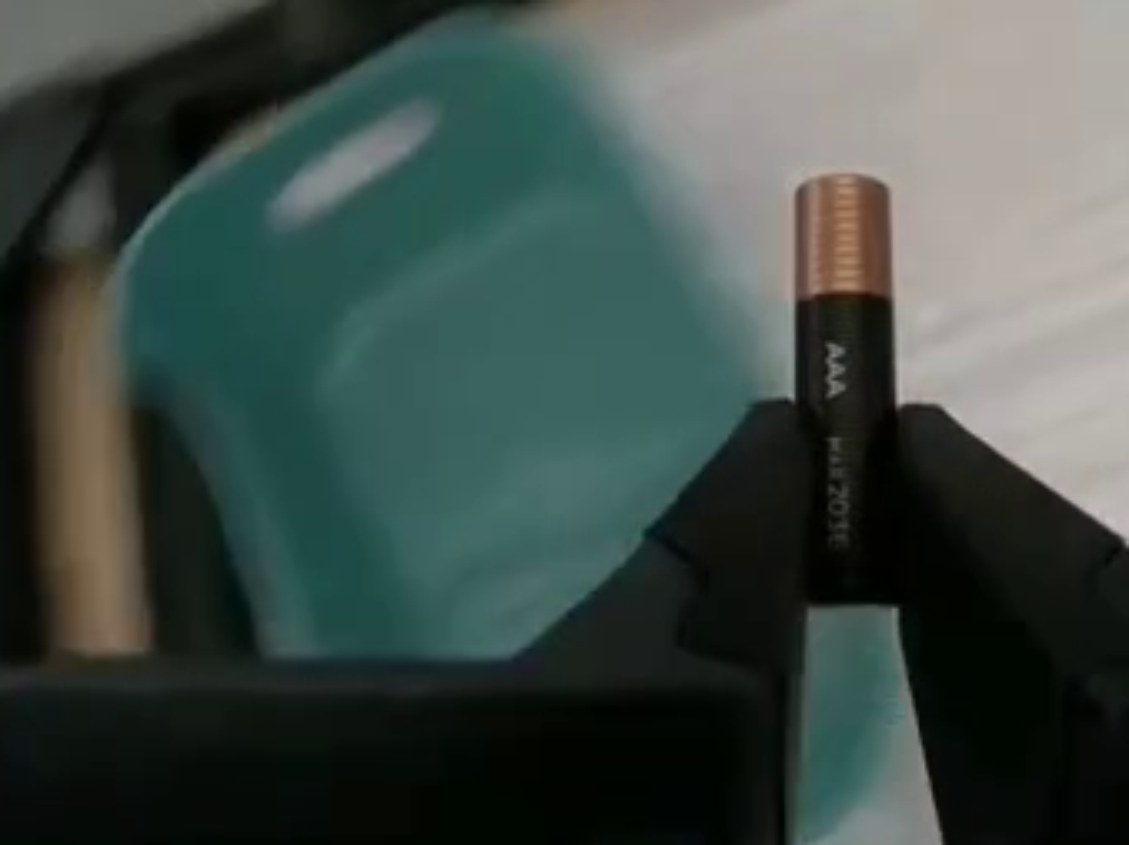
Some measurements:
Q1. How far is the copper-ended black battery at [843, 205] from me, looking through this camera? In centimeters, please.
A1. 11.2 cm

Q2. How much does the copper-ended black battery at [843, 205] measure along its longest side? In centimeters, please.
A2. 4.3 cm

